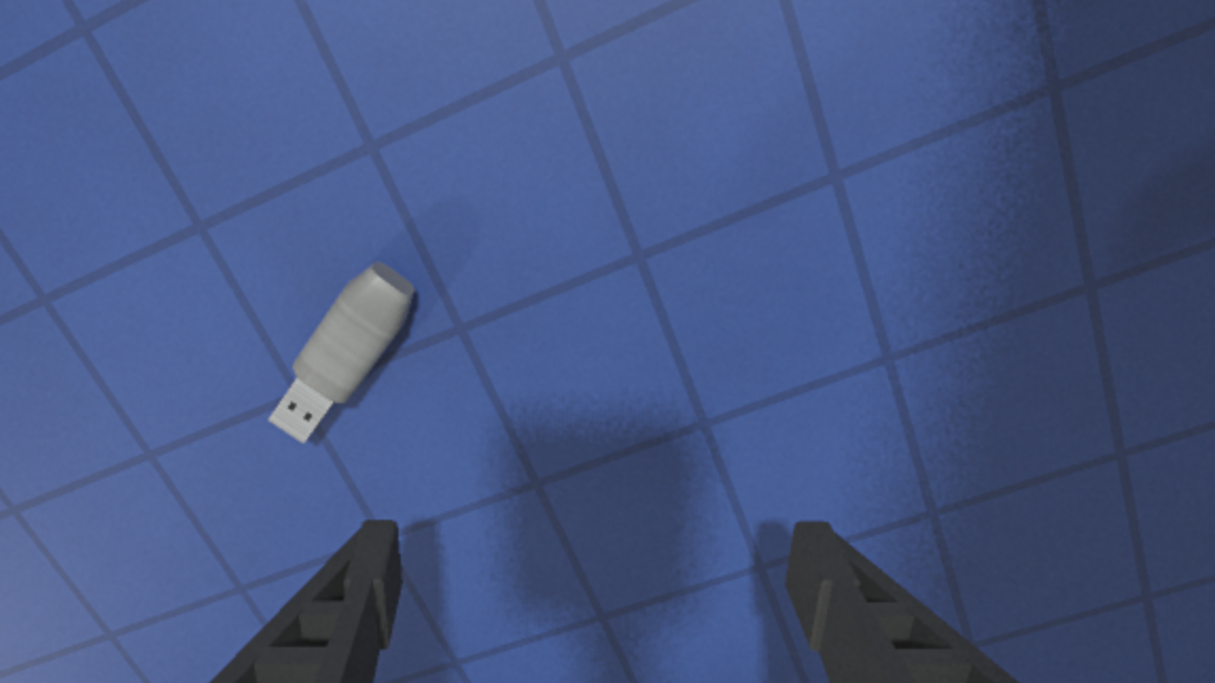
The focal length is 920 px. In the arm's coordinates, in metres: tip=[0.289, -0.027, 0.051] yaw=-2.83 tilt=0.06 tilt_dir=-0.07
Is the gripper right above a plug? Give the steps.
Plug: pixel (344, 346)
Spot straight below the gripper: (595, 455)
Gap right in the image ≈ -0.046 m
Gap up in the image ≈ 0.026 m
Image right, in the arm's axes = (cos(yaw), sin(yaw)) = (cos(-2.83), sin(-2.83)) = (-0.952, -0.307)
Image up, in the arm's axes = (-sin(yaw), cos(yaw)) = (0.307, -0.952)
Move = gap right × image right + gap up × image up = -0.046 × (-0.952, -0.307) + 0.026 × (0.307, -0.952) = (0.052, -0.011) m
Goal = tip + move = (0.289, -0.027) + (0.052, -0.011) = (0.341, -0.038) m
Length of the move = √(0.052² + (-0.011)²) = 0.053 m
Lined up (within 0.02 m)? 0.053 ≥ 0.02, so no
